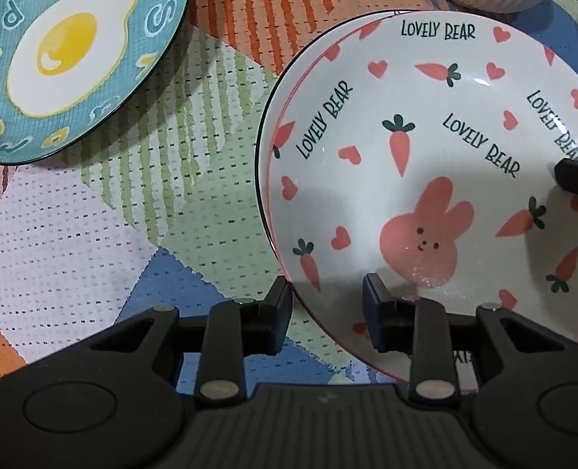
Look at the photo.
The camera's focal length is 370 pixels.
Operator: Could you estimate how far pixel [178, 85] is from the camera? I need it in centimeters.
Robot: 21.4
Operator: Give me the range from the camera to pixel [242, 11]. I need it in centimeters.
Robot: 22.3
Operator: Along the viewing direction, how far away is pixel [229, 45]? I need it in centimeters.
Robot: 21.8
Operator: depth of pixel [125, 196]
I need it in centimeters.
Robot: 20.7
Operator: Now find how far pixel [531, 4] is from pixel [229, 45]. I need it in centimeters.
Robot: 21.8
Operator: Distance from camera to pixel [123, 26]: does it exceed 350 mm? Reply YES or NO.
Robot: NO.
